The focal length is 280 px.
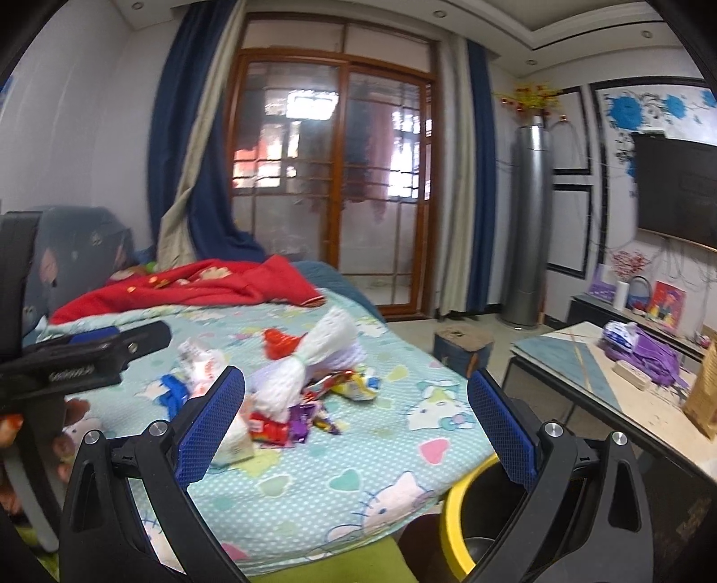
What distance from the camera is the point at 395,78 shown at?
181.6 centimetres

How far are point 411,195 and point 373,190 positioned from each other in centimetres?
34.1

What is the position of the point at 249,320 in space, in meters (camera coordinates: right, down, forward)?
(-0.236, 0.058, 0.577)

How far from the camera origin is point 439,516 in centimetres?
22.3

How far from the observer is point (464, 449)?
24.8cm

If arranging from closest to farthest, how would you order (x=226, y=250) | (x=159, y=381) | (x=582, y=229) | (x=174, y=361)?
(x=159, y=381)
(x=174, y=361)
(x=226, y=250)
(x=582, y=229)

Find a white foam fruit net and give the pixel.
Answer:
(314, 359)

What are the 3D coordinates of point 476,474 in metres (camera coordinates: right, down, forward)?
(0.151, 0.227, 0.268)

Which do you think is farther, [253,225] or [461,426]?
[253,225]

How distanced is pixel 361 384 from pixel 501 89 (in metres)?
2.988

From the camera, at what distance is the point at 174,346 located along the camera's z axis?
42.0 centimetres

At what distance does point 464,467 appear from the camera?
0.764 ft

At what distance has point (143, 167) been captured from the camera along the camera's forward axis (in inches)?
51.18

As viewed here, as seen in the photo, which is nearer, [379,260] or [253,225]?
[253,225]

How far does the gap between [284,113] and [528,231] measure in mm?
2159

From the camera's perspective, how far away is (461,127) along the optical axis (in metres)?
1.797

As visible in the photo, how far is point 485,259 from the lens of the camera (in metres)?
2.079

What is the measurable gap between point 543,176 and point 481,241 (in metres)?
0.846
